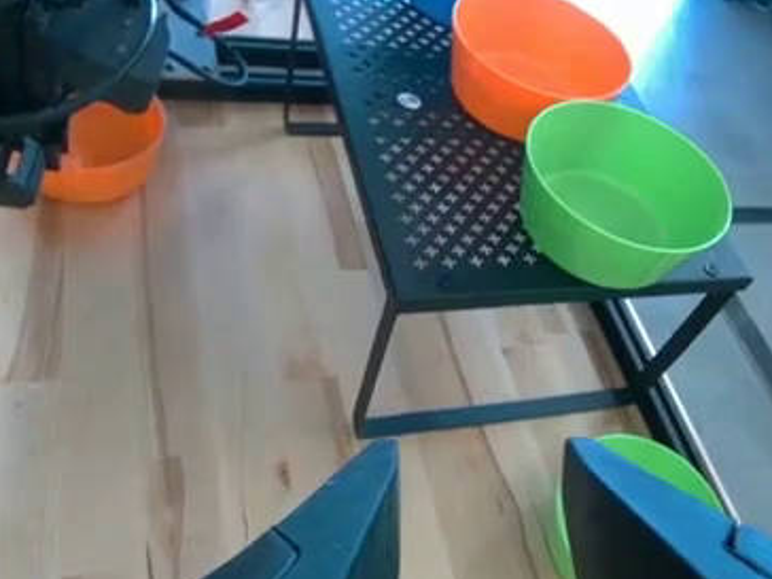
Q: Is the gap between the fingertips and the orange bowl at [541, 56] smaller than 60 cm?
A: yep
Q: Is the gap between the fingertips and the green bowl at [626, 200] smaller than 70 cm?
A: yep
